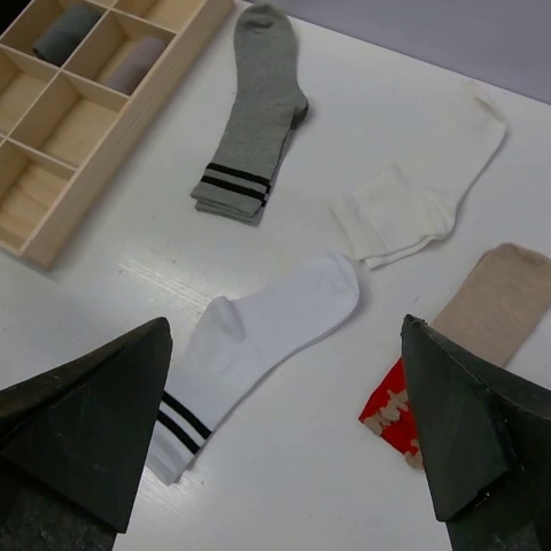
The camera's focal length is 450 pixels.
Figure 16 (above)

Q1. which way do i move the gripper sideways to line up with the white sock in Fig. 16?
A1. Right

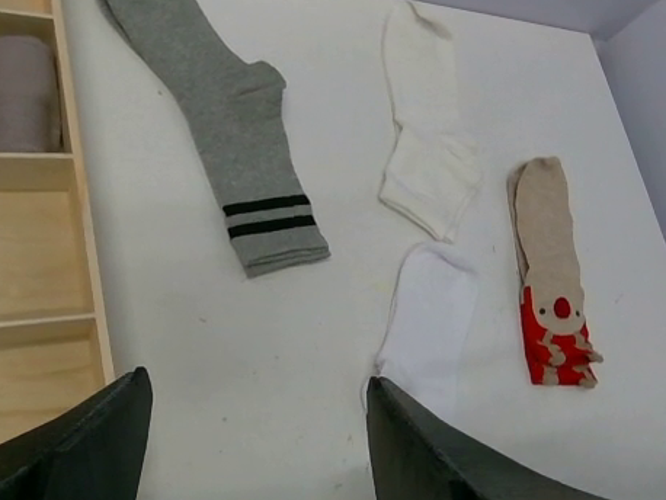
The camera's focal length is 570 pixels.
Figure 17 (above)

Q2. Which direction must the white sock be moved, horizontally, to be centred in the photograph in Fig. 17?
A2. Left

